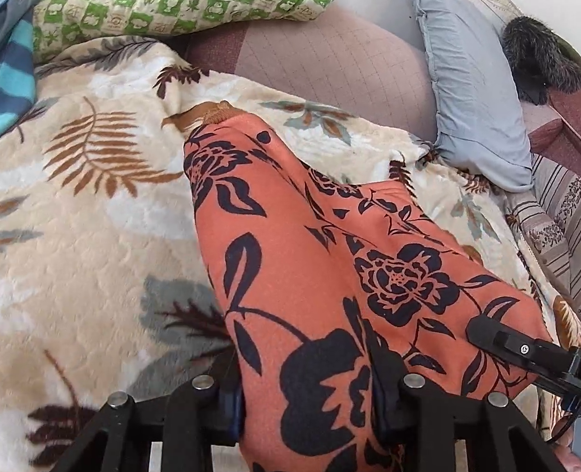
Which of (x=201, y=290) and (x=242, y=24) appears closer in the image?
(x=201, y=290)

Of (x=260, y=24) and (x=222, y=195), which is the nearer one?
(x=222, y=195)

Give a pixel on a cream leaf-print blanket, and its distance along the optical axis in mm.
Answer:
(71, 249), 172 mm

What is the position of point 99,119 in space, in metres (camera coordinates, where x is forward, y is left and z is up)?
(0.268, 0.228, 0.141)

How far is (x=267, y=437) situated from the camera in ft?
0.215

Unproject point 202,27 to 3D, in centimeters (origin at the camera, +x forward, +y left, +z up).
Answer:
(37.6, 15.1, 35.2)

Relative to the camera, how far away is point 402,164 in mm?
452

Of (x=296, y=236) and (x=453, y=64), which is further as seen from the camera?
(x=453, y=64)

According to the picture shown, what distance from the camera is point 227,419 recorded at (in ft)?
0.221

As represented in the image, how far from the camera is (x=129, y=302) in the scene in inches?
6.76

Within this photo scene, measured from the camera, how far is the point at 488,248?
43.3 cm

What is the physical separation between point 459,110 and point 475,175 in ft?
0.536

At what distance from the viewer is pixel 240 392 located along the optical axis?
76mm

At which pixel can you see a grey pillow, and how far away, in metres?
(469, 95), 0.457 metres

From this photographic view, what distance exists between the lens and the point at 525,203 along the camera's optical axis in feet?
1.903

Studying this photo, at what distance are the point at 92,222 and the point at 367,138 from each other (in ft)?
1.415

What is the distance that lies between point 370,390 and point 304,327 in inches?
1.12

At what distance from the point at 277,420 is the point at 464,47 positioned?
717 mm

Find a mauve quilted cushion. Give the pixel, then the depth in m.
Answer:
(333, 62), 0.483 m

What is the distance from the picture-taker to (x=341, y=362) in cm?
7.5
